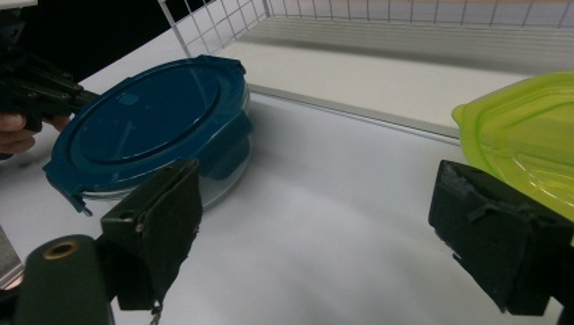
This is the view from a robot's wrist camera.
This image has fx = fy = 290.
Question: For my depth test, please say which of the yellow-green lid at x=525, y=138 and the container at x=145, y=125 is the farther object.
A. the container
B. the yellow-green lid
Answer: A. the container

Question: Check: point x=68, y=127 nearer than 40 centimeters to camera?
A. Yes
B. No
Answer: A. Yes

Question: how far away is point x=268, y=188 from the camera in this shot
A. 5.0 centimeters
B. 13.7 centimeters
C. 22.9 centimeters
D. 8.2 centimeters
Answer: C. 22.9 centimeters

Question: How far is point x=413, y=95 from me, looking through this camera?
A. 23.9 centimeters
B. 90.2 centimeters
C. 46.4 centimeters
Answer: A. 23.9 centimeters

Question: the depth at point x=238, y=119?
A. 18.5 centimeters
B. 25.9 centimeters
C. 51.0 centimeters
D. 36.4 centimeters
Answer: A. 18.5 centimeters

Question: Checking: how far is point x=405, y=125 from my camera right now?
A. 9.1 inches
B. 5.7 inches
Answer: A. 9.1 inches

